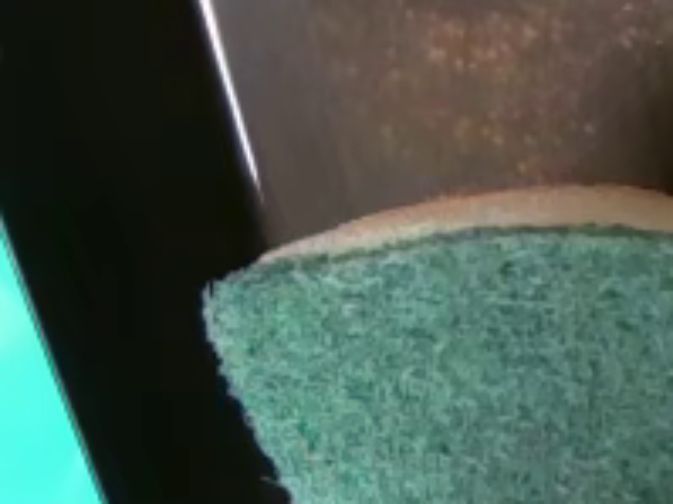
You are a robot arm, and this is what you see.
**Is the green sponge at (579, 468) nearer than 40mm to the camera or not? Answer yes or no.**
no

**From where this photo was taken, how far away is point (136, 289)? Tell me briefly.**
Around 172mm.

**In terms of distance to the camera, which is greater: point (458, 356) or point (539, 8)? Answer in a sentence.**
Point (539, 8) lies farther out.

